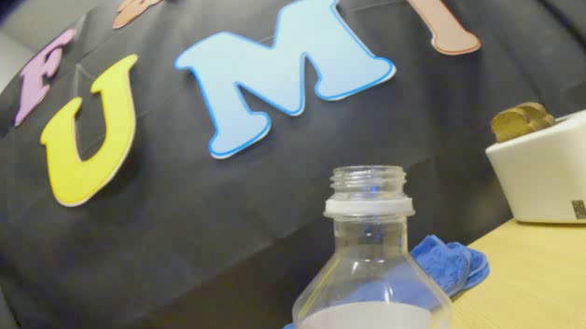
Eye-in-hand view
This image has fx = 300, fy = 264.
From the lens, the point at (292,253) is about 20.2 inches away.
From the lens, the point at (278,49) is about 23.2 inches away.
From the lens, the point at (559,109) is about 20.8 inches away.
From the lens, the point at (369,151) is about 21.0 inches away.
From the lens, the point at (342,269) is about 3.7 inches away.
